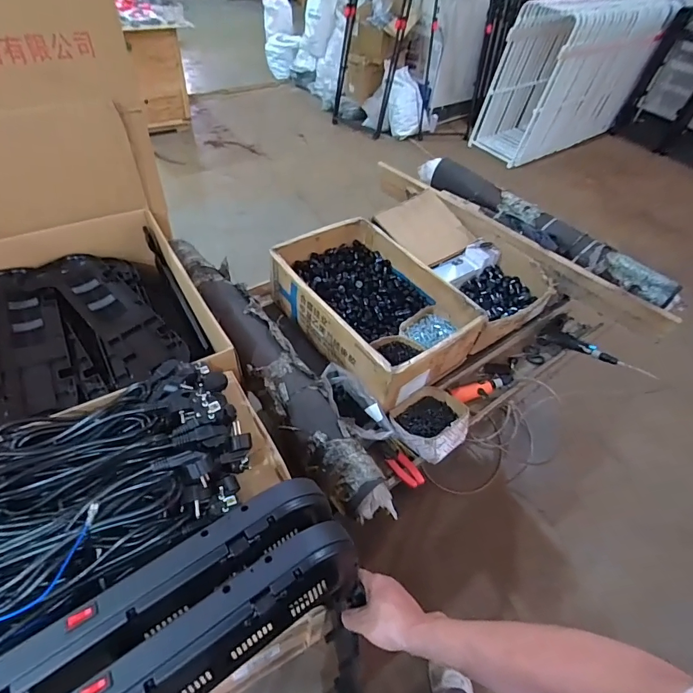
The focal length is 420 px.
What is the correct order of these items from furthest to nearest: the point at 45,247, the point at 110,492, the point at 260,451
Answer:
1. the point at 45,247
2. the point at 260,451
3. the point at 110,492

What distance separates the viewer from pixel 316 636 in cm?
117.9

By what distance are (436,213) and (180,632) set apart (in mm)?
1347

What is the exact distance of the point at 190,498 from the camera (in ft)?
1.733

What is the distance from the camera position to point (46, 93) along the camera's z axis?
2.599 ft

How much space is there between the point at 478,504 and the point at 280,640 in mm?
902

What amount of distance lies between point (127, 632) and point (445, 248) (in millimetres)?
1270

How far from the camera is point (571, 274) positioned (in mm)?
1329

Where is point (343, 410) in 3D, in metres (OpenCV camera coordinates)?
(-0.007, 0.157, 1.038)

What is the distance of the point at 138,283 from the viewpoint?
3.196 ft

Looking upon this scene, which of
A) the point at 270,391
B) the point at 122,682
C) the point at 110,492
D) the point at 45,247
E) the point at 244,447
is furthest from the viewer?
the point at 45,247

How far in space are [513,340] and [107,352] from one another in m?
1.100

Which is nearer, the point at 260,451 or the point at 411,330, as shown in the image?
the point at 260,451

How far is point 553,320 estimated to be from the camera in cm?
140.1

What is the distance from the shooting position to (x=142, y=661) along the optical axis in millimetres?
409

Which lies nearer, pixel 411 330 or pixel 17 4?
pixel 17 4

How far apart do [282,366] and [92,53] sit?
0.710 metres

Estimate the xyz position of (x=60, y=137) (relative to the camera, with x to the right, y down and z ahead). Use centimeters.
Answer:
(-60.3, -44.3, 86.4)

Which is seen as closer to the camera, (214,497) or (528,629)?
(528,629)

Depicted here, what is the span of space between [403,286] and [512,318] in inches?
12.79

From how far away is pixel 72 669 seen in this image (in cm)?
41.4

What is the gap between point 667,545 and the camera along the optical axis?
1.333 metres

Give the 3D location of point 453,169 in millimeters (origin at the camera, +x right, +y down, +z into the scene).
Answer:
(410, -682, 1576)
